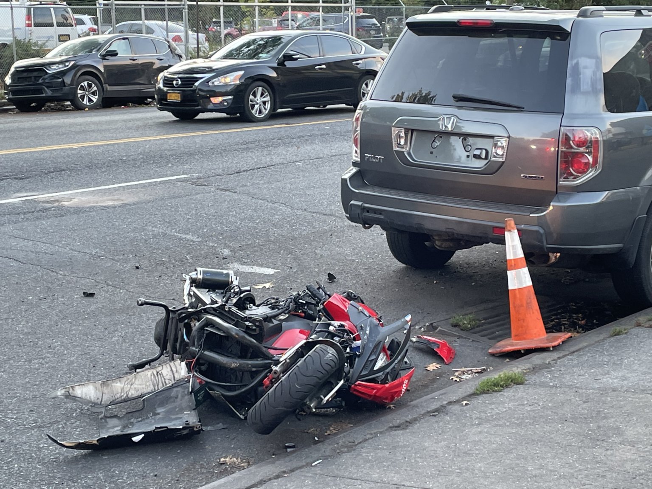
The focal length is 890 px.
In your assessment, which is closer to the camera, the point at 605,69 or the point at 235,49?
the point at 605,69

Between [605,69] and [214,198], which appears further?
[214,198]

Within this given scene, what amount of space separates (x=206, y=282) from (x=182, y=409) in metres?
0.92

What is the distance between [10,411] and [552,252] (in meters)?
3.20

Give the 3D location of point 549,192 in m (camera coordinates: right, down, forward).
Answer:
(1.33, -0.31, 5.29)

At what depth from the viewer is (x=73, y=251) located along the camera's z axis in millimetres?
7406

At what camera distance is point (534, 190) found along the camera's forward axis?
533cm

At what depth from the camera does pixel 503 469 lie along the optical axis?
366 centimetres

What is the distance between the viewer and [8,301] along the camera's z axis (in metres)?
6.12

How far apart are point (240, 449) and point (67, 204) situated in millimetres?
5706

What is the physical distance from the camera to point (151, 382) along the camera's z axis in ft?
14.3

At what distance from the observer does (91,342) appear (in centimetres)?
539

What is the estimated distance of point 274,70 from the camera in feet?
54.1

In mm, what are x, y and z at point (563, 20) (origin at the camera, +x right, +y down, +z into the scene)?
(1457, -1376, 5445)

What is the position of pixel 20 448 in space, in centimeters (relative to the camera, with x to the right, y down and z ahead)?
(-141, 94, 408)

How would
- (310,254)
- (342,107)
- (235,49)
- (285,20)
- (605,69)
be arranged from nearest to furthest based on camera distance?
(605,69) < (310,254) < (235,49) < (342,107) < (285,20)

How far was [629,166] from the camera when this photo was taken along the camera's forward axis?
17.7 feet

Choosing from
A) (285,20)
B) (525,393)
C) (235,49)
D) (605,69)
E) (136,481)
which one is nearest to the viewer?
(136,481)

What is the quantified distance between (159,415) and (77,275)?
288 centimetres

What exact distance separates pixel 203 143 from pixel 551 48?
8577 mm

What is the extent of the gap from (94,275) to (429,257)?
8.54 ft

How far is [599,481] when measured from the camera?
3514mm
